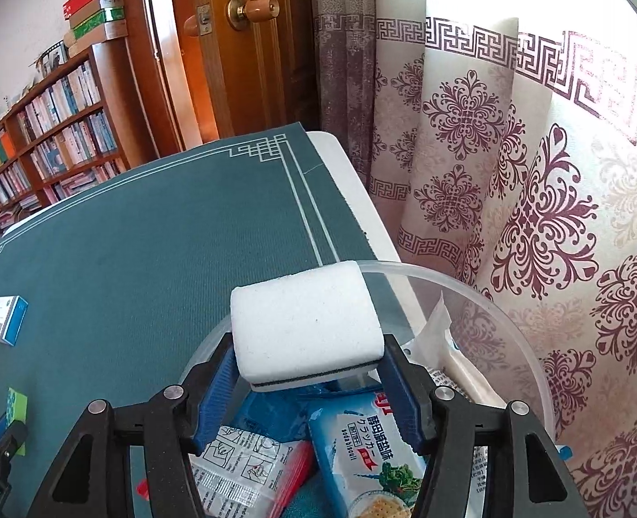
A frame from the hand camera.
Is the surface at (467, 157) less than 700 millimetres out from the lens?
Yes
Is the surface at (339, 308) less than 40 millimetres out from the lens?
No
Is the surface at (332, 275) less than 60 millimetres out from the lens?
No
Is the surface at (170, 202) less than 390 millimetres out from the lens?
Yes
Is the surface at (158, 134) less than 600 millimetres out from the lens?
No
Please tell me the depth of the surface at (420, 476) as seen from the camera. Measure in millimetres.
84 millimetres
